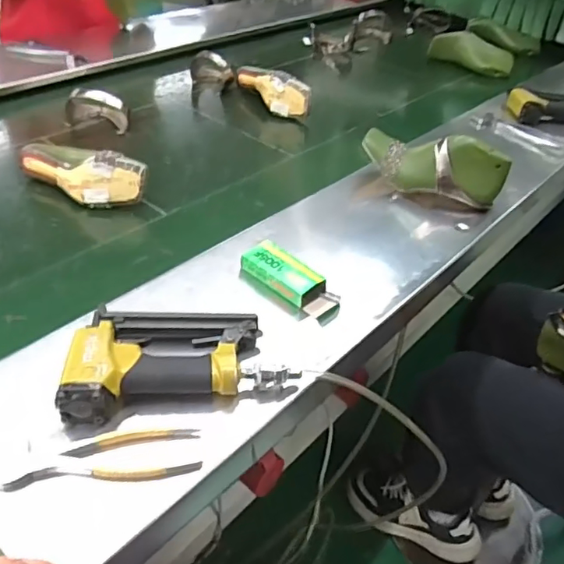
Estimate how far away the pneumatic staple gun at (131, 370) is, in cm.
59.0
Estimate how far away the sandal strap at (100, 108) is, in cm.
110.1
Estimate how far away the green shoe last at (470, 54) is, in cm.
164.0
